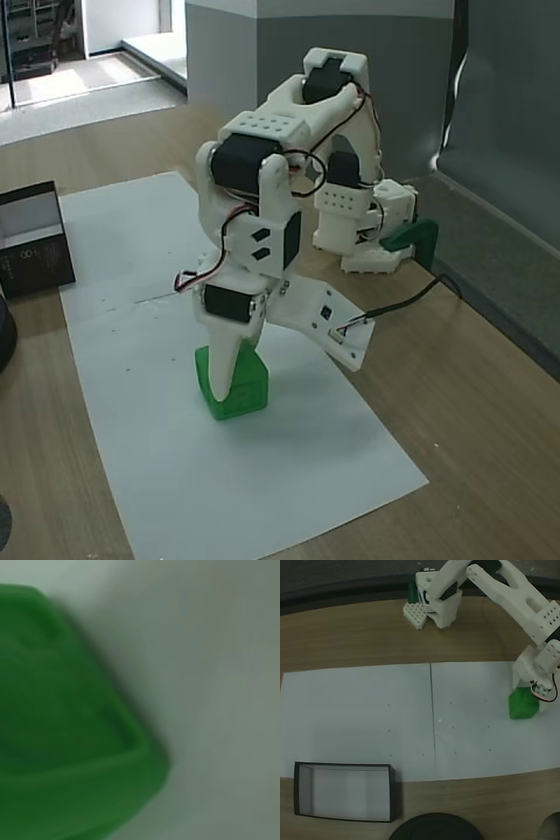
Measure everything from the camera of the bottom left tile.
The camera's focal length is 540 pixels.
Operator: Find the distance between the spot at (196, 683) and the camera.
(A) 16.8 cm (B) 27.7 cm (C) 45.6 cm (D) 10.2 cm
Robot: A
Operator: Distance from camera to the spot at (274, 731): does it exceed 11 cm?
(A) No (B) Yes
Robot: B
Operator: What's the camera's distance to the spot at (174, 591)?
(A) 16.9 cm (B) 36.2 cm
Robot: A
